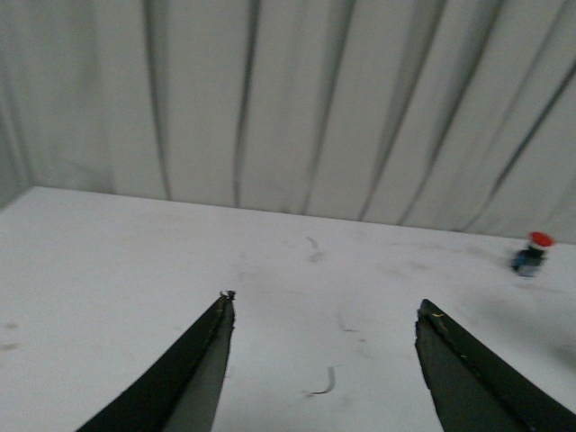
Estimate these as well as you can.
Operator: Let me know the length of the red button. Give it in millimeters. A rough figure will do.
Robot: 82
